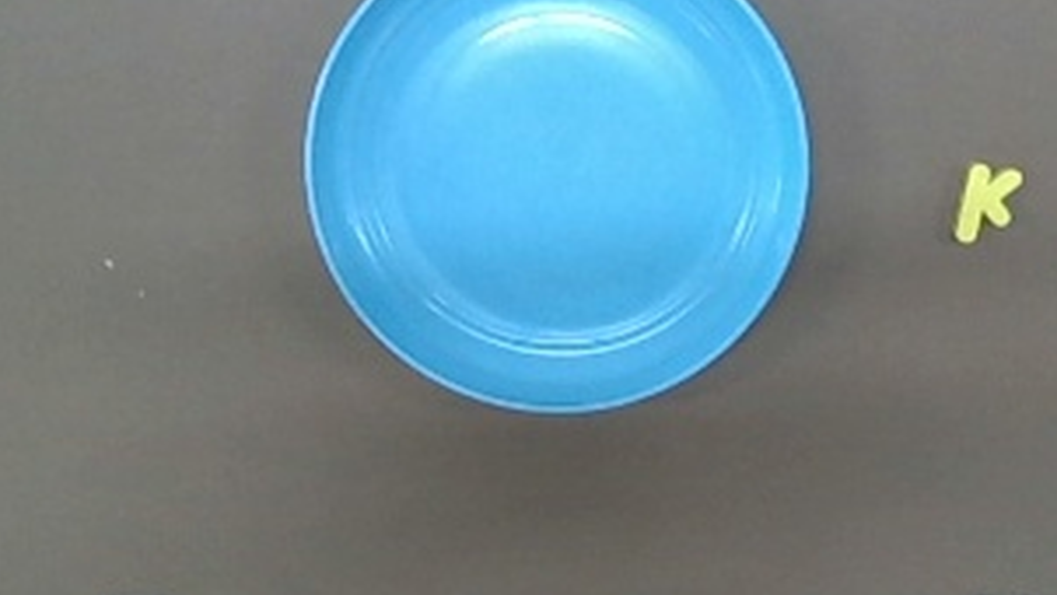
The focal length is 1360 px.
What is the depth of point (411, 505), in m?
0.57
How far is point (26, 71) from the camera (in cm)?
54.9
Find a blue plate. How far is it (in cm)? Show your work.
Position in the image: (554, 117)
Edge pixels: (306, 164), (806, 164)
Span in pixels = 806 - 306 = 500 px
True span ≈ 19.6 cm
Distance = focal length · true span / span in pixels = 1360 · 19.6 / 500 = 53.3 cm
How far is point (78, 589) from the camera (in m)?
0.57
